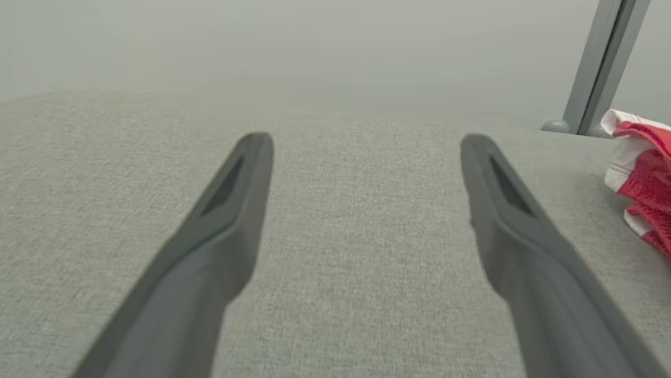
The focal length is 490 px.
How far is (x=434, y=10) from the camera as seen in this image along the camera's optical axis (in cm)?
63.5

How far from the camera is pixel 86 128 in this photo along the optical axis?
0.389 metres

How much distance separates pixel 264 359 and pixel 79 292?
97 mm

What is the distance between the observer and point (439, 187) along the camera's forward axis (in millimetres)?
329

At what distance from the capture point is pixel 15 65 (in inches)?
31.61

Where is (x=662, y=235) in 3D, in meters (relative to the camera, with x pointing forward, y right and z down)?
(0.270, 0.186, 0.028)

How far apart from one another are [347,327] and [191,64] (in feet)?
2.002

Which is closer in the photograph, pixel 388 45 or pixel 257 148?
pixel 257 148

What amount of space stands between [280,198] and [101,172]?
0.398 ft

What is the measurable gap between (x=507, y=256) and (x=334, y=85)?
2.199 ft

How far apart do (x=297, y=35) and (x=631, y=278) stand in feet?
1.808

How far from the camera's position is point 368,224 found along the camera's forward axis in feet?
0.964

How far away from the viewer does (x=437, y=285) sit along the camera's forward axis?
25.7 centimetres

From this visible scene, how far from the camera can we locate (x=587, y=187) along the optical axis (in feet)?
1.101

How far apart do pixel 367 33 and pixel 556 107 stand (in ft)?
0.978

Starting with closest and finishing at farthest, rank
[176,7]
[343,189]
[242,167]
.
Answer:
[242,167], [343,189], [176,7]

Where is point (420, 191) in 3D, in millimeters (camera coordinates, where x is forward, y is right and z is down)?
(324, 56, 1)

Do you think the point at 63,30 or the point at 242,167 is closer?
the point at 242,167

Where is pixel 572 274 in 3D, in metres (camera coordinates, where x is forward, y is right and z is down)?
(0.070, 0.034, 0.012)

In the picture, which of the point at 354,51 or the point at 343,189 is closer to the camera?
the point at 343,189

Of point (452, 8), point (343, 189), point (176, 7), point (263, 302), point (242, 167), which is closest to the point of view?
point (242, 167)

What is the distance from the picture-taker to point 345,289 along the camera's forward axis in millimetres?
254

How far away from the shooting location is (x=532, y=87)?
676 millimetres
